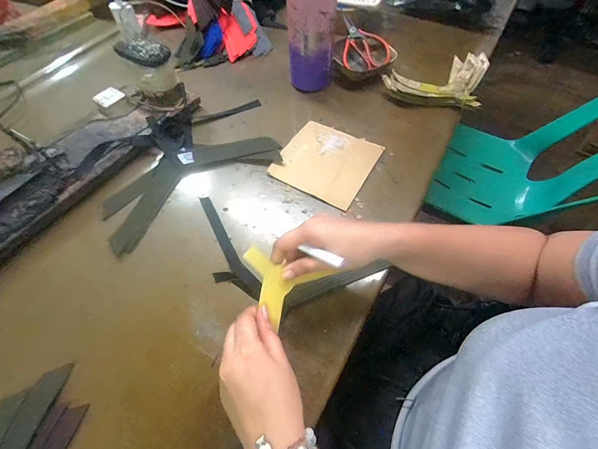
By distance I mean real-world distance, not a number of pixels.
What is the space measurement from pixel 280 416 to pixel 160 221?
354mm

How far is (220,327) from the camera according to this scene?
376mm

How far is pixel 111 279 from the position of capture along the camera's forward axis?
415 mm

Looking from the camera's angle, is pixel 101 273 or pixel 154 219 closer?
pixel 101 273

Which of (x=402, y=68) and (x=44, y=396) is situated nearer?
(x=44, y=396)

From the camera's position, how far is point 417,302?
0.459 metres

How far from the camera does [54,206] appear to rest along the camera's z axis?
0.459 meters

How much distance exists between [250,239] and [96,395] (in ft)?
0.879

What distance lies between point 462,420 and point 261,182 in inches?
16.10

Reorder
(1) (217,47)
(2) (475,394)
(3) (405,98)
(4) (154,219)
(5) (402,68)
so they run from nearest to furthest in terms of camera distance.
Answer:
(2) (475,394) → (4) (154,219) → (3) (405,98) → (1) (217,47) → (5) (402,68)

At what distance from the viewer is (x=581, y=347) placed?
17.9 centimetres

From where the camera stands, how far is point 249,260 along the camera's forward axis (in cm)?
31.0

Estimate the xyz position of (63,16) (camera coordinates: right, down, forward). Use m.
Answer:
(-0.654, -0.578, 0.794)

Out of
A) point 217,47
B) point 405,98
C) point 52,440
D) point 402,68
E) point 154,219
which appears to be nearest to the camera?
point 52,440

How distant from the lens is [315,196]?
479 millimetres

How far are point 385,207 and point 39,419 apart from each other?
52.7 centimetres

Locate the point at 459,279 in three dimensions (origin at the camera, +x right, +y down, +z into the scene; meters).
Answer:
(0.180, 0.062, 0.321)

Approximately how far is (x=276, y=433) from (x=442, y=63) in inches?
39.10

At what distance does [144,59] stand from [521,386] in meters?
0.645

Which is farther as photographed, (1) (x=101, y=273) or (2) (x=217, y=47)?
(2) (x=217, y=47)

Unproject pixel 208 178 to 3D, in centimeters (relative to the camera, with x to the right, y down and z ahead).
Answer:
(-15.8, -8.1, 49.9)

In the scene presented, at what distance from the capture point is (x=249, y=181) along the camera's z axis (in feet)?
1.646

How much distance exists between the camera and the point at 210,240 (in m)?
0.445
